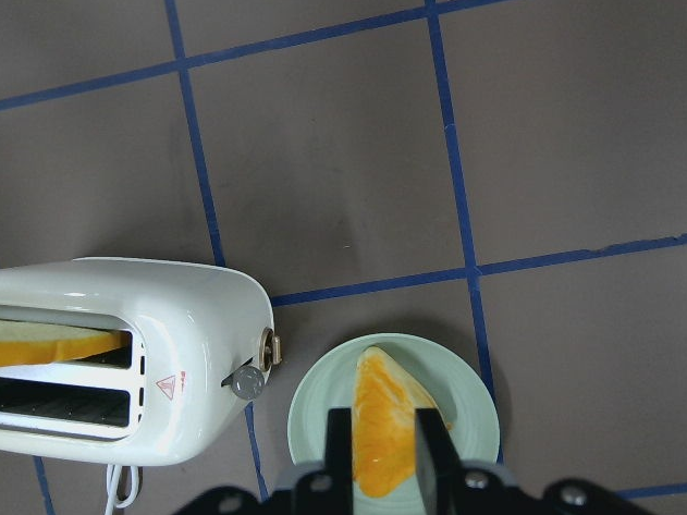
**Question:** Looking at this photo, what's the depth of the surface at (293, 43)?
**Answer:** roughly 46.8 centimeters

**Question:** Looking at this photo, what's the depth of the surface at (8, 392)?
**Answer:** roughly 38.6 centimeters

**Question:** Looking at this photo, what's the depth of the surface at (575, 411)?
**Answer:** roughly 48.2 centimeters

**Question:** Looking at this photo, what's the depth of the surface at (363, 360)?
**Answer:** roughly 47.3 centimeters

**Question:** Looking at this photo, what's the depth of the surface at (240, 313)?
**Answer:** roughly 40.2 centimeters

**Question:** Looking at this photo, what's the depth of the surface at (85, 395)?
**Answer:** roughly 38.6 centimeters

